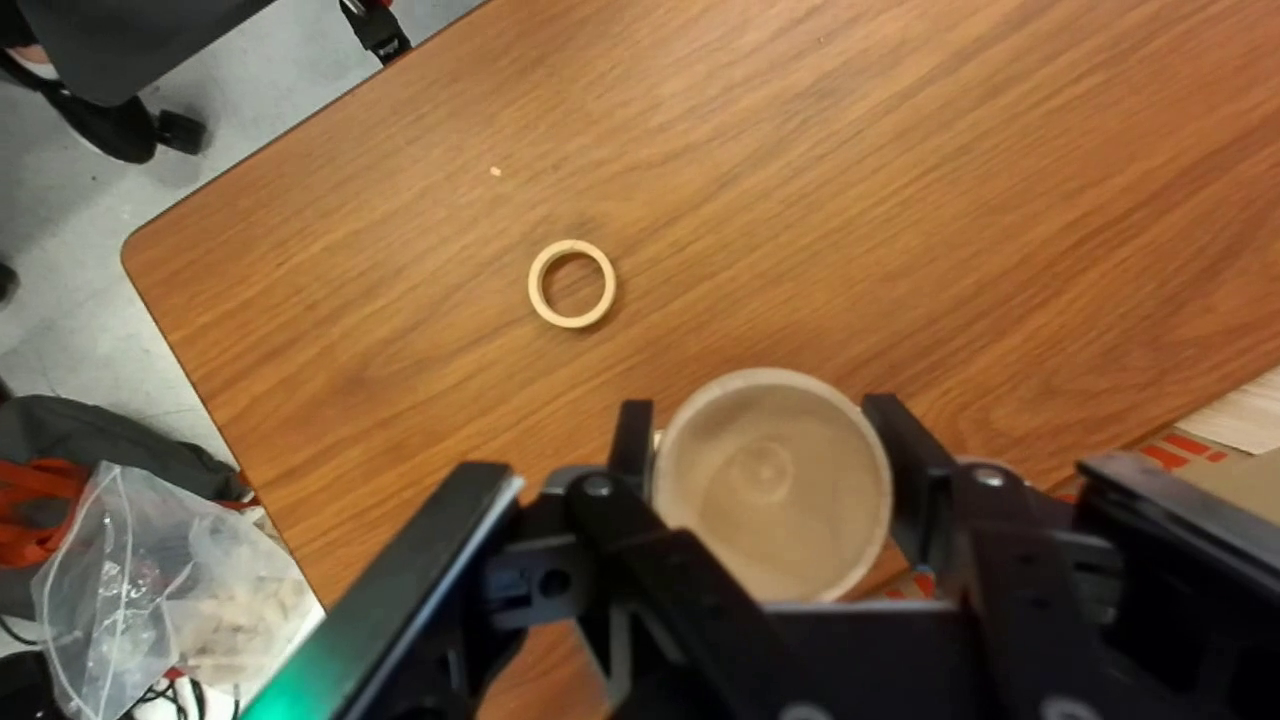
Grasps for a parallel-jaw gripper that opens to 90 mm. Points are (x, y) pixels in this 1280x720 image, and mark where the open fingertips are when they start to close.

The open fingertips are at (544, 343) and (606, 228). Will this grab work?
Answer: Yes

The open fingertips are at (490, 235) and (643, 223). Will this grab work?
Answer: No

